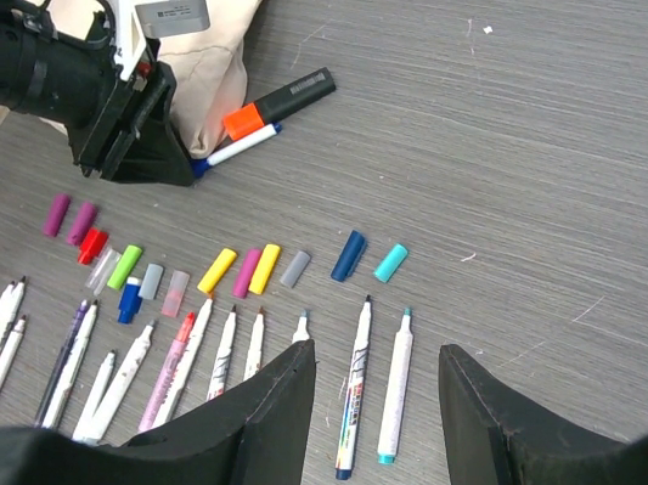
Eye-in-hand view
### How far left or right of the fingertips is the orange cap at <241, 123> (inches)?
Left: 4.9 inches.

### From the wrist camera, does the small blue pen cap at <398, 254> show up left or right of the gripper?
Right.

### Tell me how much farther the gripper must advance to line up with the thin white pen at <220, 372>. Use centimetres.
11.2 centimetres.

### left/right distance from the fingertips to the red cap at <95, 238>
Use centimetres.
Left: 26.1 centimetres.

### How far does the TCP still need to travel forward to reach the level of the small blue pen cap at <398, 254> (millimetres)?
178 millimetres.

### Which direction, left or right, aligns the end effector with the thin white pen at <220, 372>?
Left.

